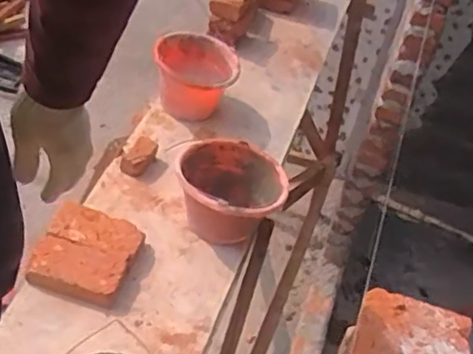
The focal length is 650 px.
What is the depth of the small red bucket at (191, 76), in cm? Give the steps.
Endpoints: (193, 32), (193, 121)
Physical span ≈ 25.0 cm
Span in pixels = 121 - 32 = 89 px
Distance from the camera = focal length · physical span / span in pixels = 650 · 25.0 / 89 = 182.6 cm
